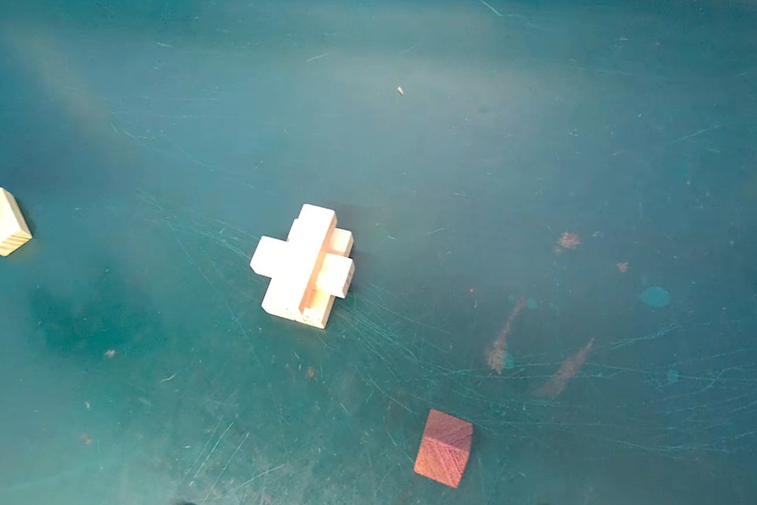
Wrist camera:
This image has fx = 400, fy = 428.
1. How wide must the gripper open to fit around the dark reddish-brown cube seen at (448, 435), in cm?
It's about 2.9 cm across.
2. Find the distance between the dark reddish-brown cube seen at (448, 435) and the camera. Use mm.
Estimated at 255 mm.
